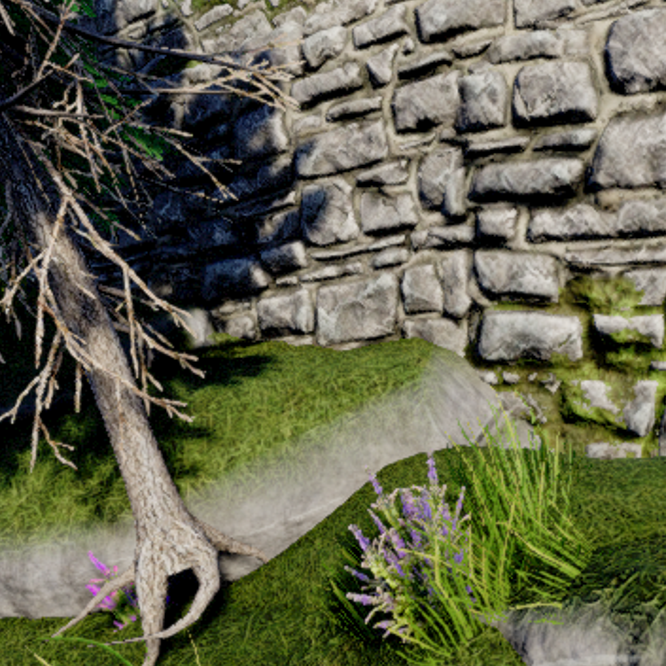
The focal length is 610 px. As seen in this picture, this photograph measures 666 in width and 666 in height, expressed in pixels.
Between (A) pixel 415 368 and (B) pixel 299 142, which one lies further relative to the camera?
(B) pixel 299 142

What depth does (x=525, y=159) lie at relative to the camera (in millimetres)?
4973

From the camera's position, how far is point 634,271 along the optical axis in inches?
181

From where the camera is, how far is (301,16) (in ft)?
21.0

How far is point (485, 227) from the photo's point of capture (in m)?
5.16

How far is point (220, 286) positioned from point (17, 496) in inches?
113

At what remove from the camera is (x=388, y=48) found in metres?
5.61

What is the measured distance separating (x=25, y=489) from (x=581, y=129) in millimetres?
5109

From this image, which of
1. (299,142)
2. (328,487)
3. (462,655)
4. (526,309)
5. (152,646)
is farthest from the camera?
(299,142)

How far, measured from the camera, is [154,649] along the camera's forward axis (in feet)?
11.5

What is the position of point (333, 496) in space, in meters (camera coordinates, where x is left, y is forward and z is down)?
(-0.02, 4.31, 1.19)

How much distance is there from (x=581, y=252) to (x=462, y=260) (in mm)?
1046

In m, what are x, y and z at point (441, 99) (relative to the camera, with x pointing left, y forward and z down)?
(-0.98, 5.39, -1.99)

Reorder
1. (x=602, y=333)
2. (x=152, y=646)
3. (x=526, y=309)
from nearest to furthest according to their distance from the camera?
(x=152, y=646), (x=602, y=333), (x=526, y=309)

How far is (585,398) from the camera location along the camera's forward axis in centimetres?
481

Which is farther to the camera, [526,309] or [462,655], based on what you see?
[526,309]

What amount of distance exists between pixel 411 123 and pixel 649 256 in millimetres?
2366

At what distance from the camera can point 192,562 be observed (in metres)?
3.66

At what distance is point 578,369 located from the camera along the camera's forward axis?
4.92 metres

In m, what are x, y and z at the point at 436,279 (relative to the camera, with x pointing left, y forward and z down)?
(-0.98, 5.59, -0.48)

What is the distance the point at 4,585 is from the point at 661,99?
591 centimetres

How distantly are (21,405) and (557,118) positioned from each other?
5.19 metres

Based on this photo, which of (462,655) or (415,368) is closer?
(462,655)
